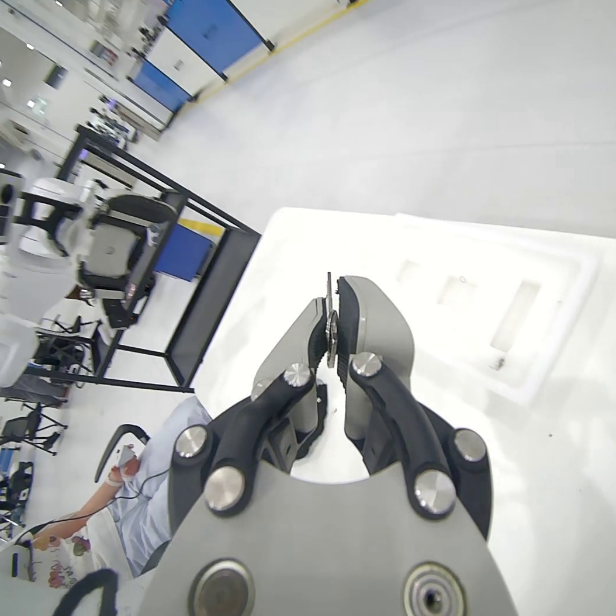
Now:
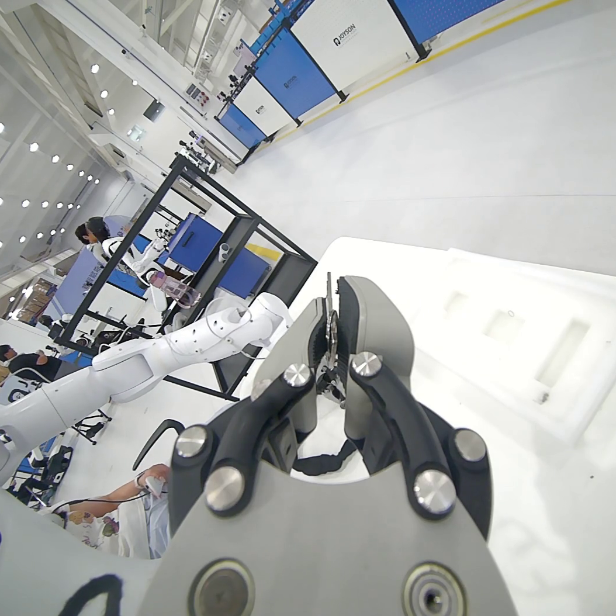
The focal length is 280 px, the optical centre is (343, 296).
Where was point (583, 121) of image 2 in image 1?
[521, 69]
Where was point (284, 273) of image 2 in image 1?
[229, 250]
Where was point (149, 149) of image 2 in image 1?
[56, 121]
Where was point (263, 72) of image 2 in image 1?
[177, 22]
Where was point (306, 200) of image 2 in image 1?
[244, 167]
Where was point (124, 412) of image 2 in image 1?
[79, 417]
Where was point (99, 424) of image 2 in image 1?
[54, 433]
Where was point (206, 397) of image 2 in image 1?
[163, 394]
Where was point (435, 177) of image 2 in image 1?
[379, 134]
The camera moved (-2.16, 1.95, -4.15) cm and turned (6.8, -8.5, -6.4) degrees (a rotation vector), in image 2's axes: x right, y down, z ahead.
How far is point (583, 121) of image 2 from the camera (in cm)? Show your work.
Same point in image 1: (521, 69)
Lens distortion: too large to triangulate
Estimated depth ≈ 125.3 cm
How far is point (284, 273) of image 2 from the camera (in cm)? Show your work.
Same point in image 1: (229, 250)
Lens distortion: small
Corrected for the turn = (229, 250) rotated by (-6.8, 8.5, 6.4) degrees = (280, 276)
Disparity in x = 280 - 284 = -4 px, too small to triangulate
Estimated depth ≈ 147.3 cm
